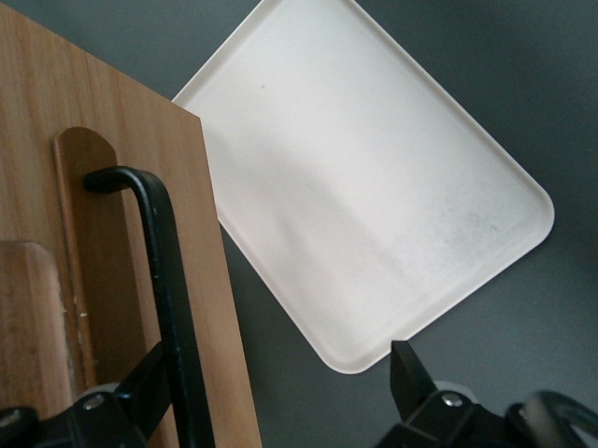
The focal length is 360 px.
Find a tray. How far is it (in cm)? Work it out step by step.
Pixel: (372, 204)
Edges: (243, 22), (455, 304)
Size in pixels = √((455 - 243)² + (304 - 22)²) = 353 px
True size ≈ 38.4 cm
Depth = focal length × true size / size in pixels = 360 × 38.4 / 353 = 39.2 cm
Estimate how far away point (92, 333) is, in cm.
13.3
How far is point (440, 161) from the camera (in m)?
0.354
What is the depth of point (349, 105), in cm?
38.1
